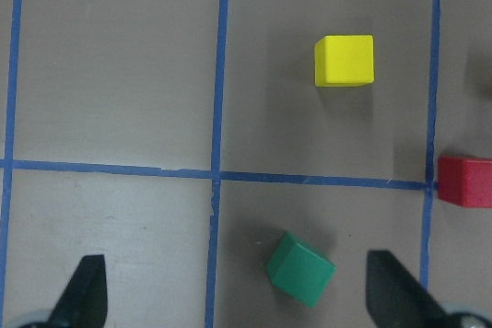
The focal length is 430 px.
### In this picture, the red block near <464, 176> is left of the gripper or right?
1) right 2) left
1)

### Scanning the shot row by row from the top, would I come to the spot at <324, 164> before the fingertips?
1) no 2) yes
2)

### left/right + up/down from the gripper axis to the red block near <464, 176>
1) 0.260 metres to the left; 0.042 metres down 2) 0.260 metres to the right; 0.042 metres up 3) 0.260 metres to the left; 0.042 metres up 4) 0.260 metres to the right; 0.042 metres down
4)

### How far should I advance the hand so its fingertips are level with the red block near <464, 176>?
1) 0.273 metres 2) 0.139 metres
1)

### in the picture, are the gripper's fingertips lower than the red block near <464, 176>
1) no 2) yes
2)

